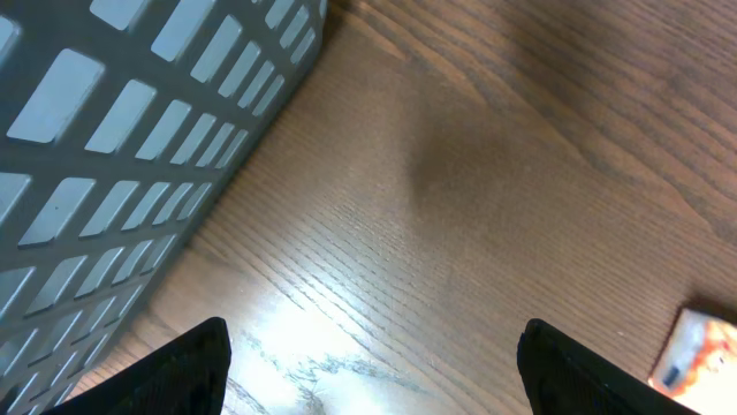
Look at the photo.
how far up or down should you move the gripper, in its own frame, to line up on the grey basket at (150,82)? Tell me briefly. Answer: That's 5.6 centimeters up, gripper frame.
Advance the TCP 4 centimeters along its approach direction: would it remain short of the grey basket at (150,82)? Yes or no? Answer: yes
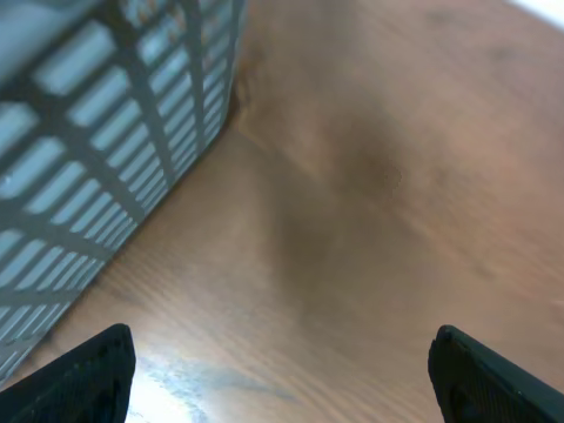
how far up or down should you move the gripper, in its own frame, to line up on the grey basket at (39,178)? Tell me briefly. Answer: That's 2.3 centimeters up, gripper frame.
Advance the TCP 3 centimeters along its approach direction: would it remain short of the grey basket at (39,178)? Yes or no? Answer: yes
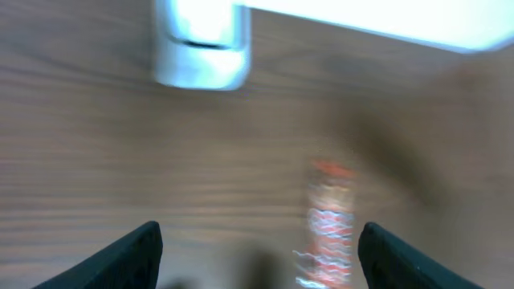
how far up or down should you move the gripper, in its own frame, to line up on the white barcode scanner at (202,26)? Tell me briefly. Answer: That's 6.3 centimeters up, gripper frame.
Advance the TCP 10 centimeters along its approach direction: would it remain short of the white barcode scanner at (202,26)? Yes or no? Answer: yes
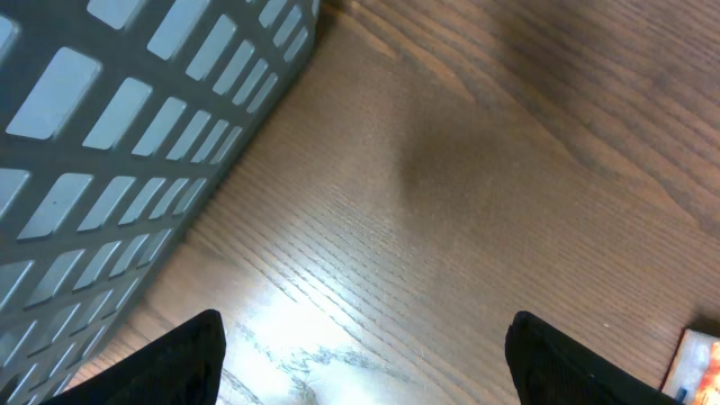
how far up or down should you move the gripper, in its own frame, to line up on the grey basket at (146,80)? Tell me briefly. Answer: That's 5.6 centimeters up, gripper frame.
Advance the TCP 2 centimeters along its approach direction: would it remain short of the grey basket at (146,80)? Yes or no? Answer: yes
